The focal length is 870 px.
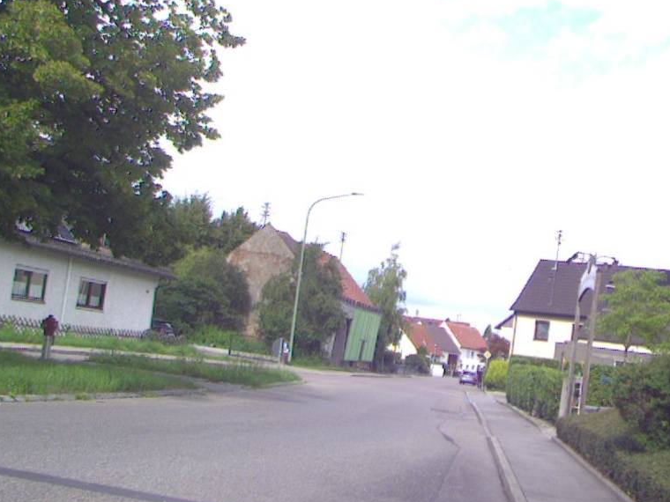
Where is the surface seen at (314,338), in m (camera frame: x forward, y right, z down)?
(51.50, -1.11, 5.03)

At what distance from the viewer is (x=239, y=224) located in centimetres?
7228

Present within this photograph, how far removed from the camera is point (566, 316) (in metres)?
52.3

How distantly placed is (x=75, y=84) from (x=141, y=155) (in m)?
3.77

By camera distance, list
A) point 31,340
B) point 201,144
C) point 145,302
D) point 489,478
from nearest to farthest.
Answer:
point 489,478
point 201,144
point 31,340
point 145,302

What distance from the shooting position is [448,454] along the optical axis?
12006 millimetres

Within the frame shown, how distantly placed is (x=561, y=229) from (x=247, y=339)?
2172 centimetres

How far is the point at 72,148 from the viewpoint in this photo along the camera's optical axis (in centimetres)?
1567

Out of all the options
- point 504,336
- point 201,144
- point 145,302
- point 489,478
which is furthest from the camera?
point 504,336

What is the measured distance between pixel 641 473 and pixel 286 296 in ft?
153

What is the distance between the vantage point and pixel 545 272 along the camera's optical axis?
56844mm

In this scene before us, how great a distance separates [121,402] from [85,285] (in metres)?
30.7

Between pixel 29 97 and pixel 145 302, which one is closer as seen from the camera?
pixel 29 97

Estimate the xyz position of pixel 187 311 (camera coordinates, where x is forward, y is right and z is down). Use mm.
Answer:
(52689, -8491, 3534)

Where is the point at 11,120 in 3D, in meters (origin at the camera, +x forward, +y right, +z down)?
(11.97, -4.06, -1.56)

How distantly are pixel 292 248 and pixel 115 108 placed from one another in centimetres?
4567

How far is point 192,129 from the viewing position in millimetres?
15320

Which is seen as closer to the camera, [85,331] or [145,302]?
[85,331]

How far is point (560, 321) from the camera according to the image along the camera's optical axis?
52.8m

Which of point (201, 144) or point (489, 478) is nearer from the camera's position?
point (489, 478)

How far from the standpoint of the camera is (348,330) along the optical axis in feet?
218

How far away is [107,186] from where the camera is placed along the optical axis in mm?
16385

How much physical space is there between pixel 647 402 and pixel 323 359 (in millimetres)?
47336
